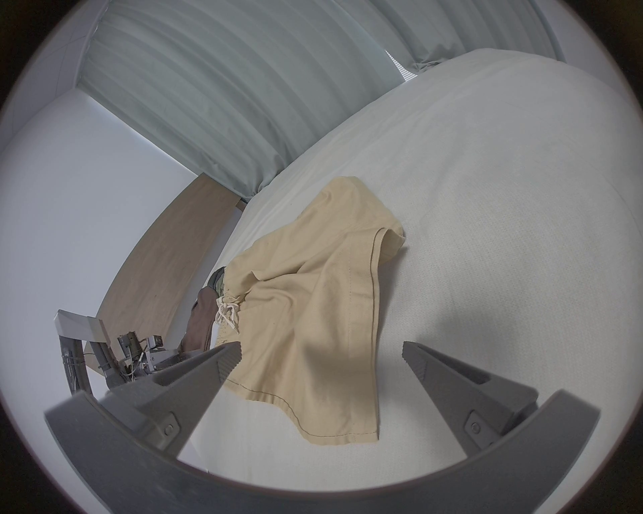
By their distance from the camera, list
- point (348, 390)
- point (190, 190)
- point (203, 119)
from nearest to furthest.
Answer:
point (348, 390) < point (203, 119) < point (190, 190)

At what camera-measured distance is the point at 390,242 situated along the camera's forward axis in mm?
141

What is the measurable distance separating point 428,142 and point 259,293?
0.42m

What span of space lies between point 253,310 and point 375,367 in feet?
0.90

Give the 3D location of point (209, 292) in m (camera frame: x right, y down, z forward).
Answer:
(-0.384, 0.120, 0.532)

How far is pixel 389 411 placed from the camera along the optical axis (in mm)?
106

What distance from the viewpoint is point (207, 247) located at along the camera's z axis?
1011mm

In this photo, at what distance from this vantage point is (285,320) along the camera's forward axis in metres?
0.24

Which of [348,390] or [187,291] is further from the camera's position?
[187,291]

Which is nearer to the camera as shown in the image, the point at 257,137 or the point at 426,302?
the point at 426,302

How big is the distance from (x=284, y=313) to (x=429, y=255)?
21.3 centimetres

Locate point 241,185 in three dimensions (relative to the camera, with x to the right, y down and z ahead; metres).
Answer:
(-0.643, -0.578, 1.267)

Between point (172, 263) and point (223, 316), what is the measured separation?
0.79m

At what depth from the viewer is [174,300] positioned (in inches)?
30.18

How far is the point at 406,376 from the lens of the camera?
0.12 metres

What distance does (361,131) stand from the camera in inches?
20.08

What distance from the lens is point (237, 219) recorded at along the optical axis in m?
1.27

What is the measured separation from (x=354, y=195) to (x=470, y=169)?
0.17 m

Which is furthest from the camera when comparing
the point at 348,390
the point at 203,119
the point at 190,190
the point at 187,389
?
the point at 190,190

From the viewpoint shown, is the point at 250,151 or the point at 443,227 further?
the point at 250,151

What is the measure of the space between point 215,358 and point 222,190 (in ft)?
4.91

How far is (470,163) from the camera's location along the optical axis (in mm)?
162

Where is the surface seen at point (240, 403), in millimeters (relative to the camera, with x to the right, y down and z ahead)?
(-134, 243, 222)
